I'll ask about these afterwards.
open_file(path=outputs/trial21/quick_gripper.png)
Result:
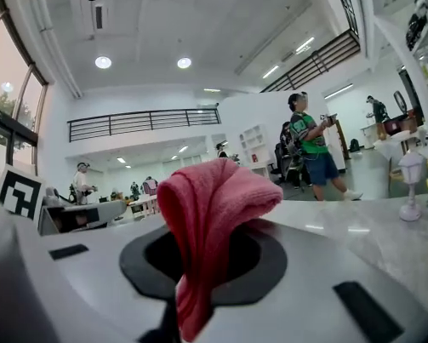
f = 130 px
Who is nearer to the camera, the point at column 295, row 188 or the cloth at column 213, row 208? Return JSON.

{"value": "cloth at column 213, row 208"}

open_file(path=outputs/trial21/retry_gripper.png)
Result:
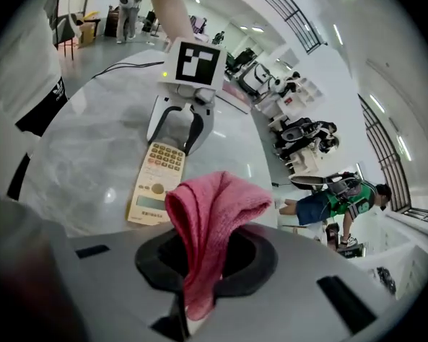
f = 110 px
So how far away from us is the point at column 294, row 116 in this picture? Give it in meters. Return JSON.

{"value_m": 2.54}

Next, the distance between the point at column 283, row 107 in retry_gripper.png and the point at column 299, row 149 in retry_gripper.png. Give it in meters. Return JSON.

{"value_m": 1.46}

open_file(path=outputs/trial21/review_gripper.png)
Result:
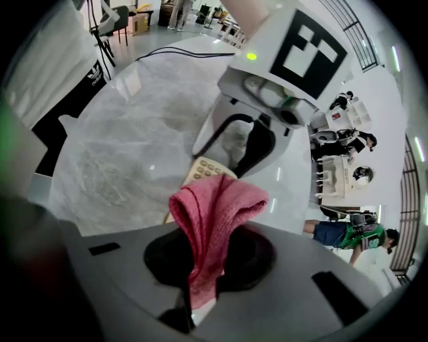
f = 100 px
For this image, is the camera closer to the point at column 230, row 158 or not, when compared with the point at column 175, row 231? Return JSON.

{"value": false}

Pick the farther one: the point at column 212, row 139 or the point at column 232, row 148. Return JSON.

{"value": "point at column 232, row 148"}

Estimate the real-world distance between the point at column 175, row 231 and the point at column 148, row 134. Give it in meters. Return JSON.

{"value_m": 0.14}

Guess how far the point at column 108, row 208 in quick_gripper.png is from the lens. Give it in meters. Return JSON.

{"value_m": 0.14}

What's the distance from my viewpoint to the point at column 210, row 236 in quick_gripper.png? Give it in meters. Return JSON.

{"value_m": 0.07}

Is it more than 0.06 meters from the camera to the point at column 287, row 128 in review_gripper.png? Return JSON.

{"value": true}

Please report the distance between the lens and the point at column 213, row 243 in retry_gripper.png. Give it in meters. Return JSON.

{"value_m": 0.07}

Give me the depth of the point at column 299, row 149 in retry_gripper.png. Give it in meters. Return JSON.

{"value_m": 2.37}

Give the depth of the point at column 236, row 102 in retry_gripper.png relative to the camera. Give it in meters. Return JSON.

{"value_m": 0.46}

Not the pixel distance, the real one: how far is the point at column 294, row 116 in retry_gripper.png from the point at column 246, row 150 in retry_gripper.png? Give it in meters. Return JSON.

{"value_m": 3.43}

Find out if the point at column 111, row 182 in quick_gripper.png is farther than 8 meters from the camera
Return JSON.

{"value": false}

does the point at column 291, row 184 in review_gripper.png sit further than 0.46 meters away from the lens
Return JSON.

{"value": false}

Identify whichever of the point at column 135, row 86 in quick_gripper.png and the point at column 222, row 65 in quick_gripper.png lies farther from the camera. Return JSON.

{"value": "point at column 222, row 65 in quick_gripper.png"}

